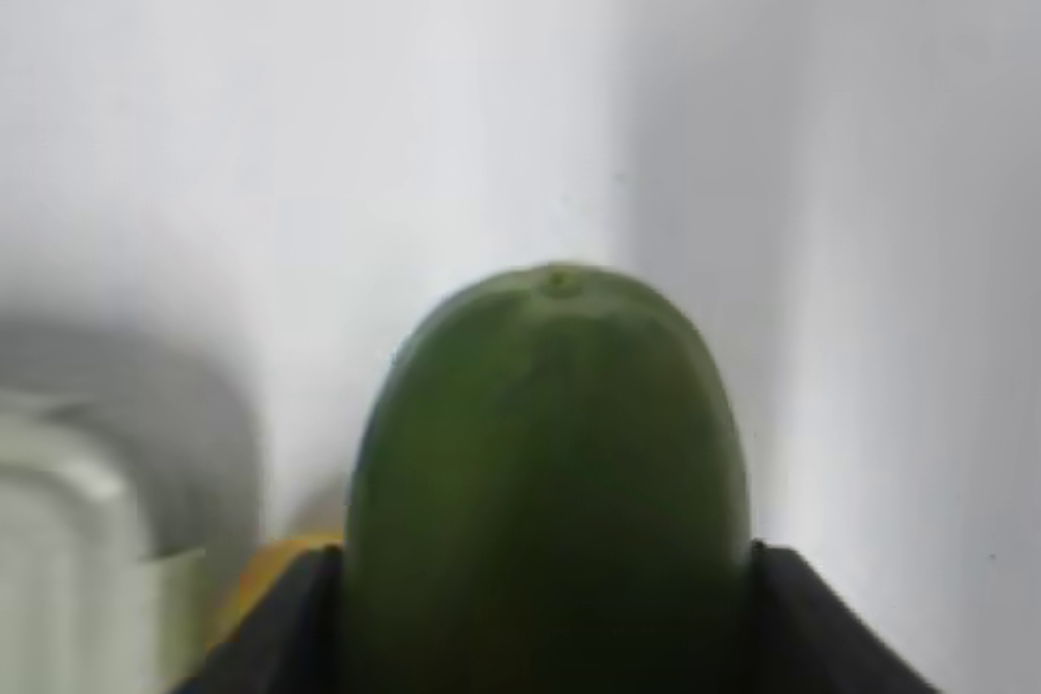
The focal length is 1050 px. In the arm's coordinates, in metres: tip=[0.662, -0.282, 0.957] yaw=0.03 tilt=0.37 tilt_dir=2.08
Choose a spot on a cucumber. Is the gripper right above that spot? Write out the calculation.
Cucumber: at (547, 478)
Going straight down, the gripper lands at: (543, 619)
Offset right in the picture ≈ 0.005 m
Offset up in the picture ≈ 0.021 m
Picture right, in the arm's axes = (cos(yaw), sin(yaw)) = (cos(0.03), sin(0.03)) = (1.000, 0.030)
Picture up, in the arm's axes = (-sin(yaw), cos(yaw)) = (-0.030, 1.000)
Move = offset right * picture right + offset up * picture up = 0.005 * (1.000, 0.030) + 0.021 * (-0.030, 1.000) = (0.004, 0.021) m
Goal = tip + move = (0.662, -0.282) + (0.004, 0.021) = (0.666, -0.261) m
Distance to move = sqrt(0.004^2 + 0.021^2) = 0.021 m
Lined up (within 0.02 m)? 0.021 >= 0.02, so no
